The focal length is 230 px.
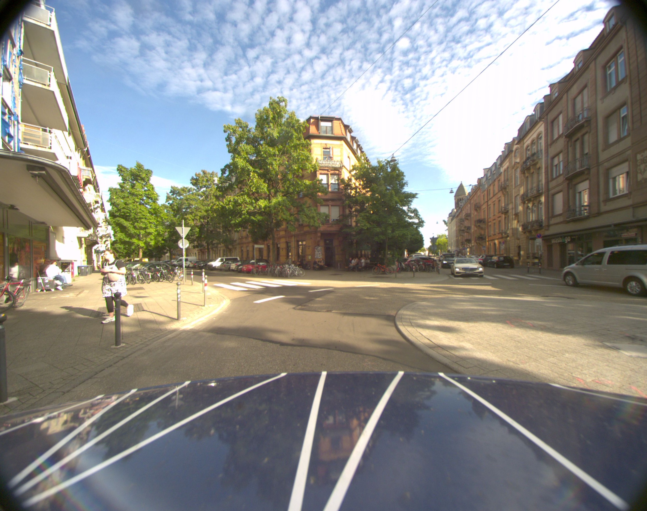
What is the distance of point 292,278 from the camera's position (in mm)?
18209

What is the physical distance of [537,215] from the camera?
24663 mm

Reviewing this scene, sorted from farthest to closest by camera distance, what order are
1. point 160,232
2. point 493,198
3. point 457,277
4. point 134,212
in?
1. point 493,198
2. point 160,232
3. point 134,212
4. point 457,277

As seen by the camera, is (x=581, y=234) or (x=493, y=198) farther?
(x=493, y=198)

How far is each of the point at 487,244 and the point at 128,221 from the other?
57033mm

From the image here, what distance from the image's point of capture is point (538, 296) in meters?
8.56

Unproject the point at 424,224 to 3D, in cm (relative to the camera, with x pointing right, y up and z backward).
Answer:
(831, 281, -1895)

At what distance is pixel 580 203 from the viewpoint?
18.5m

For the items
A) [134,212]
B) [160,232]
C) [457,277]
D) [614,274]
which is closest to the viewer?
[614,274]

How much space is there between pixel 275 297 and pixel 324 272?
1275cm

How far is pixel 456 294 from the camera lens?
29.6ft

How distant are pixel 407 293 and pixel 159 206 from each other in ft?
96.1

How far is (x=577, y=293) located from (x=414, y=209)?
1122 cm

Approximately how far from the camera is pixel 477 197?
171ft

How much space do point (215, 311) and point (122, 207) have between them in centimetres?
2508

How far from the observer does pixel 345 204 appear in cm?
2295

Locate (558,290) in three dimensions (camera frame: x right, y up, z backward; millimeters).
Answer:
(10049, -1391, -9758)

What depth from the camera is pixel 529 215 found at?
27.0m

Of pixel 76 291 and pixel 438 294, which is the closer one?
pixel 438 294

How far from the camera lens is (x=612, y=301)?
24.3ft

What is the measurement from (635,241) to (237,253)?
155ft

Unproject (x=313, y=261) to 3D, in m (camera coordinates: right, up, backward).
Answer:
(-1.33, -0.37, -26.72)

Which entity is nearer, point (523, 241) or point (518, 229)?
point (523, 241)
